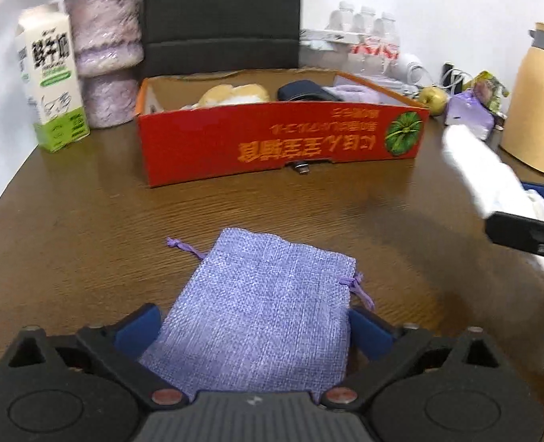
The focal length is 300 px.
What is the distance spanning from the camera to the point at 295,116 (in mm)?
264

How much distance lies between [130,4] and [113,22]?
42 mm

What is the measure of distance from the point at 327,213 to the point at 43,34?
435mm

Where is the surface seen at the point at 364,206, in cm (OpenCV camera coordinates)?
(8.1, -1.3, 25.2)

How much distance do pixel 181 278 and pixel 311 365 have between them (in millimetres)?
97

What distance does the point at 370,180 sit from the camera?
0.963ft

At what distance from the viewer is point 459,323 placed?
0.155m

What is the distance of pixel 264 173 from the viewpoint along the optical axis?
28.9 centimetres

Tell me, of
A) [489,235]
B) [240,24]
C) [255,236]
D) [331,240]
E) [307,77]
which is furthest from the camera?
[307,77]

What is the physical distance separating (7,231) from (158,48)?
0.339 meters

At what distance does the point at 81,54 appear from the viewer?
32.3 centimetres

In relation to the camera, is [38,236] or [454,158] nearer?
[454,158]

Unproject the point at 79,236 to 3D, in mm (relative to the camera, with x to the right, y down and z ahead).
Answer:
(-154, 10, 203)

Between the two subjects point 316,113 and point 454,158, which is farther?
point 316,113

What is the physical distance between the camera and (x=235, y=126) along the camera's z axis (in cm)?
25.1

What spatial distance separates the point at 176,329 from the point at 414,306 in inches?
5.55

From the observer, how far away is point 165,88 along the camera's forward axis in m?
0.402

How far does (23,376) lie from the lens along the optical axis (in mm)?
47

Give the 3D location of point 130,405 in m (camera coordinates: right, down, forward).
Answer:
(-0.030, 0.039, 0.049)

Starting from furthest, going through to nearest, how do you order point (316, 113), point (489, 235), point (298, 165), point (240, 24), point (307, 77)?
1. point (307, 77)
2. point (240, 24)
3. point (298, 165)
4. point (316, 113)
5. point (489, 235)

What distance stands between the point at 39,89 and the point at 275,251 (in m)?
0.396

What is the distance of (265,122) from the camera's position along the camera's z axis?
25.9 cm

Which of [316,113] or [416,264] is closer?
[416,264]
